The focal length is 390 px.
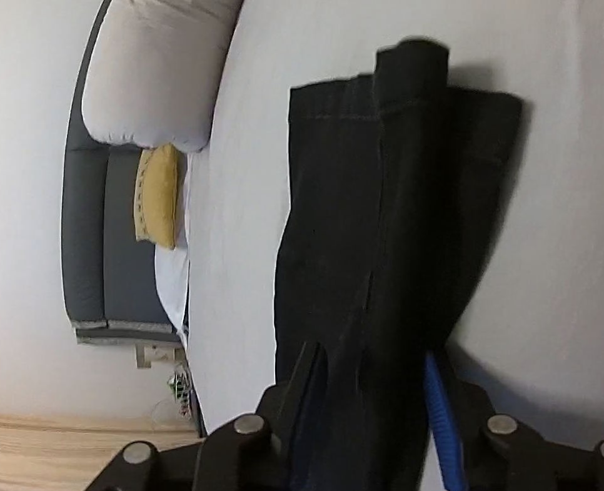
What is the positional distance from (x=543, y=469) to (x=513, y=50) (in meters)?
0.125

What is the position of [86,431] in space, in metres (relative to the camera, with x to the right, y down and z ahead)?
(-1.276, 1.019, 1.741)

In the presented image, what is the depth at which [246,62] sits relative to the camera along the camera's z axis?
56.9 cm

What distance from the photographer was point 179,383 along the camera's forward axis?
193.7cm

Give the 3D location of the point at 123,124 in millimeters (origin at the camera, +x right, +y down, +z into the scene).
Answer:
(-458, -296, 856)

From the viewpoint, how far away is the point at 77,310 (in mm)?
1770

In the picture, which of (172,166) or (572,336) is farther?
(172,166)

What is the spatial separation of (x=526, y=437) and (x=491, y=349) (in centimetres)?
5.0

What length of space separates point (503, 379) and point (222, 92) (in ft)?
2.787

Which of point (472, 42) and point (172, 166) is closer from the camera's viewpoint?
point (472, 42)

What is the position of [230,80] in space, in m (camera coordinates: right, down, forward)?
(-0.156, -0.330, 0.722)

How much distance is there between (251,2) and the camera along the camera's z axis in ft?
2.158

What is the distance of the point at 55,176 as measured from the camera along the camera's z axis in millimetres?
1700

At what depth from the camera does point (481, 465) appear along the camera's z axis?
0.066 m

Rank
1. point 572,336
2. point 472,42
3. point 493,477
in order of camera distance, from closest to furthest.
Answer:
point 493,477 → point 572,336 → point 472,42

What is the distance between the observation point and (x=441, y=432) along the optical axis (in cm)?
8.6

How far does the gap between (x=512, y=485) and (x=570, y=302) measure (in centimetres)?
5.6

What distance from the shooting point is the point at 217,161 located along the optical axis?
0.760m

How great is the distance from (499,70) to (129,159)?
188.6cm

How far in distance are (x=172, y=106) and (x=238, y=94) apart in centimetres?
34.6

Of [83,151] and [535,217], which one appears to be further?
[83,151]

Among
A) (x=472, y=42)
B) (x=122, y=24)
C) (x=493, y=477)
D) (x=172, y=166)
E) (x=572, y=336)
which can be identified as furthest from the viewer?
(x=172, y=166)

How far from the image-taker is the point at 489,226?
11.2cm
